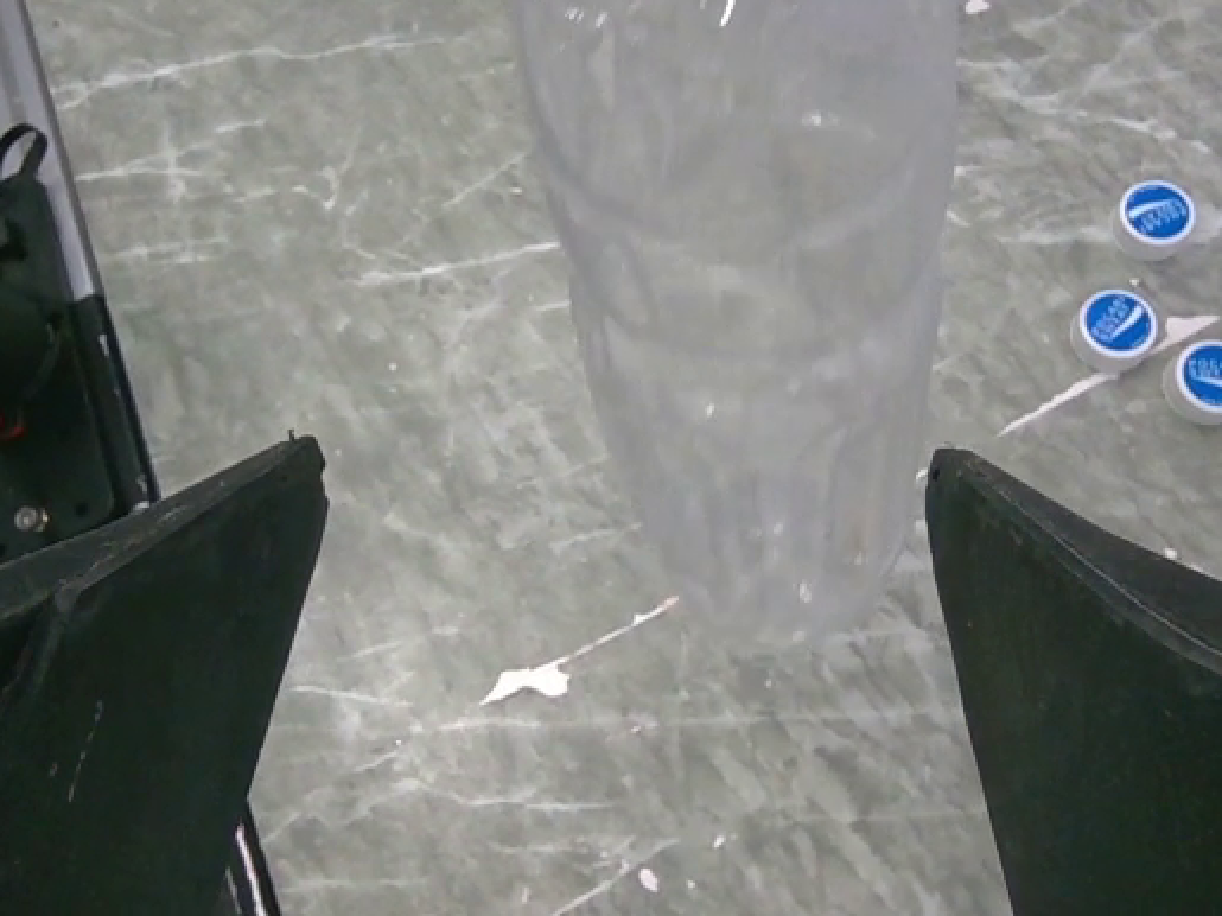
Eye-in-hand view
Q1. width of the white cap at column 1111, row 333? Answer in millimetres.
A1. 34mm

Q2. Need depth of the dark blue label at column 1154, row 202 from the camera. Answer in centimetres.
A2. 42cm

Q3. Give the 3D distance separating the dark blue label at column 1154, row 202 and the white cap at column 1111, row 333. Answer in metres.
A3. 0.06m

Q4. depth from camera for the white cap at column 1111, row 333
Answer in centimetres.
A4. 40cm

